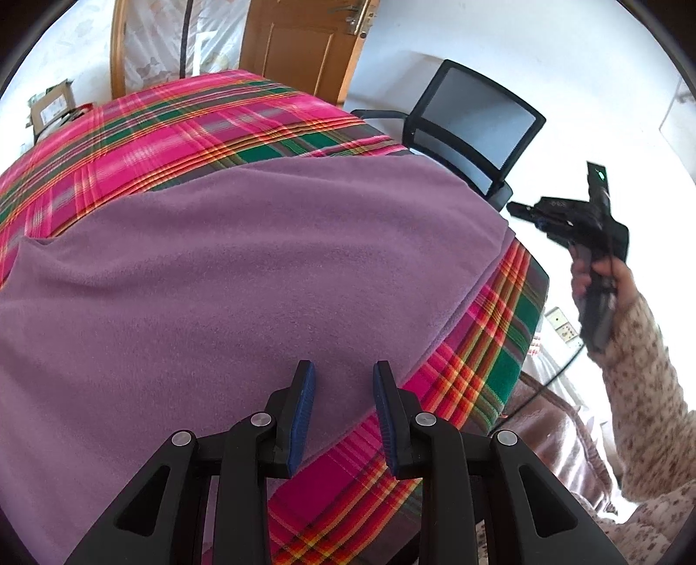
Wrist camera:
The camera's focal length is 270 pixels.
Q1. For pixel (393,392) and pixel (180,277), whose distance to the camera is larger?
A1. pixel (180,277)

Q2. Quick one: depth of the purple cloth located at (244,270)?
A2. roughly 14.2 centimetres

Q3. Kindly provide the distance between pixel (452,260) and the pink-green plaid cover located at (183,126).
A3. roughly 33.4 centimetres

Q4. Where along the depth axis is pixel (534,268), counting from the camera?
A4. roughly 25.4 centimetres

Q5. Of the two, pixel (138,434) and the pink-green plaid cover located at (183,126), which is closest to the camera?
A5. pixel (138,434)

